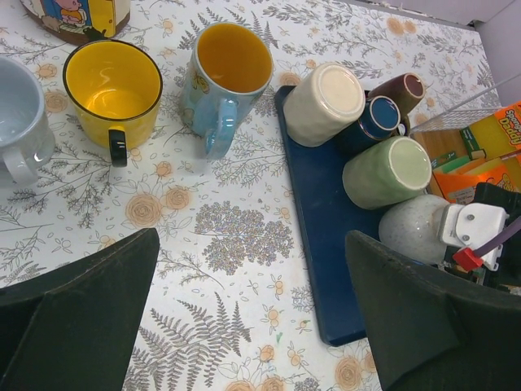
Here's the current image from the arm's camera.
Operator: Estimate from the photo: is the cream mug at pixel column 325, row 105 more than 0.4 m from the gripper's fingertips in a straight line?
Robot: no
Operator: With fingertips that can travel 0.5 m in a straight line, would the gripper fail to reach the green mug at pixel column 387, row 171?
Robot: no
